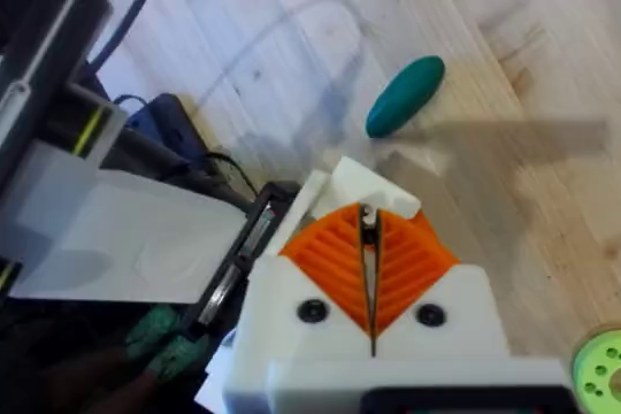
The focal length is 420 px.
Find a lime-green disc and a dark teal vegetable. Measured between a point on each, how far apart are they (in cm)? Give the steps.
Lime-green disc: at (619, 350), depth ≈ 36.5 cm
Dark teal vegetable: at (412, 87), depth ≈ 35.9 cm
Offset in the image plane ≈ 29.0 cm
Depth offset = 36.5 - 35.9 = 0.6 cm
Total distance = sqrt(offset in the image plane^2 + depth offset^2) = sqrt(29.0^2 + 0.6^2) = 29.0 cm
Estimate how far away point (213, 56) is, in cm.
41.9
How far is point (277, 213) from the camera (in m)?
0.23
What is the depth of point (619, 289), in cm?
37.6
